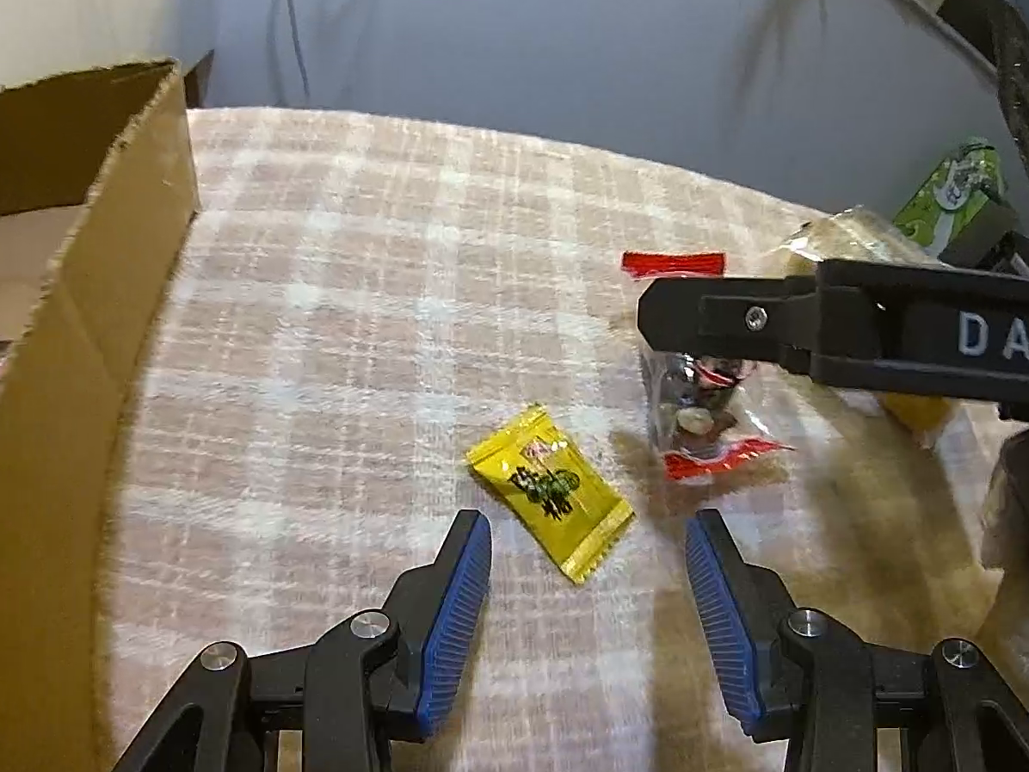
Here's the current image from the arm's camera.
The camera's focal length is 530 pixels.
To grasp the yellow packet at (529, 461), what opening width is needed?
a. 47 mm
b. 24 mm

b

what is distance of the yellow packet at (529, 461) to the camera
a. 18 mm
b. 143 mm
c. 72 mm
d. 36 mm

b

how long is the yellow packet at (529, 461) actually, not in the image
a. 45 mm
b. 24 mm
c. 13 mm
d. 7 mm

a

how far is the red-ended packet at (706, 426) from the yellow packet at (529, 461) in real life
a. 256 mm
b. 120 mm
c. 544 mm
d. 57 mm

d

